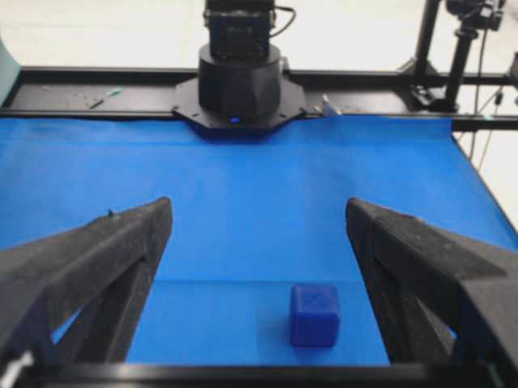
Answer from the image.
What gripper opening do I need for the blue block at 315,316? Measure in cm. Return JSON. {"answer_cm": 3.9}
